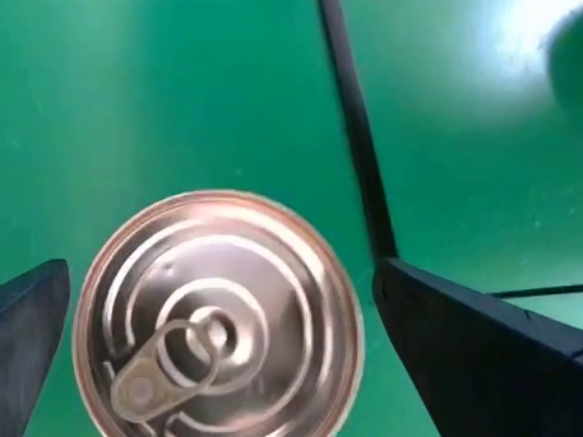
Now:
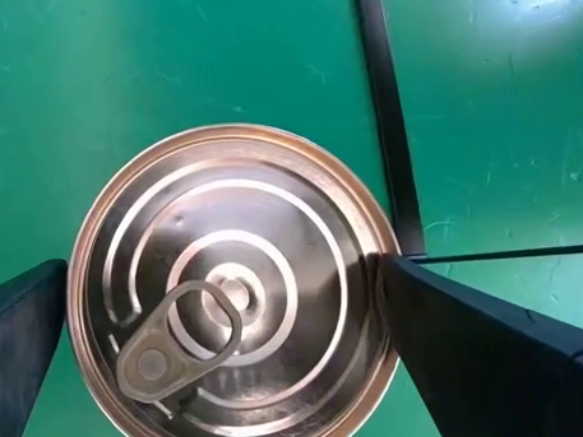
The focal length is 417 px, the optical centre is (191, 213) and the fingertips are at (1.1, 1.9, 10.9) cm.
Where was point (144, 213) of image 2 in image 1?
[139, 263]
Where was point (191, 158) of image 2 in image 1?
[181, 218]
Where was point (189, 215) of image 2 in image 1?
[177, 265]
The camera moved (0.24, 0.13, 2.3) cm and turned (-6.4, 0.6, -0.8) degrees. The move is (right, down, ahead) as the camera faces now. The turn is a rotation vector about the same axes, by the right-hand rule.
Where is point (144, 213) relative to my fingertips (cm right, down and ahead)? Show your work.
Match in image 1: (139, 263)
Lens distortion: small
With the camera's turn undone = (139, 263) rotated by (6.4, -0.6, 0.8) degrees = (135, 215)
Parallax in x = 135 - 144 = -9 px, too small to triangulate
Depth by eye ≈ 10.8 cm
Right of the camera = (x - centre x) * depth / focal length = (144 - 191) * 10.8 / 417 = -1.2 cm
Down from the camera = (y - centre y) * depth / focal length = (213 - 213) * 10.8 / 417 = 0.0 cm
Offset = (right, down, depth) - fingertips = (-1.2, 0.0, 10.8) - (1.1, 1.9, 10.9) = (-2.3, -1.9, -0.1) cm
Would closing now pinch that exact spot? maybe
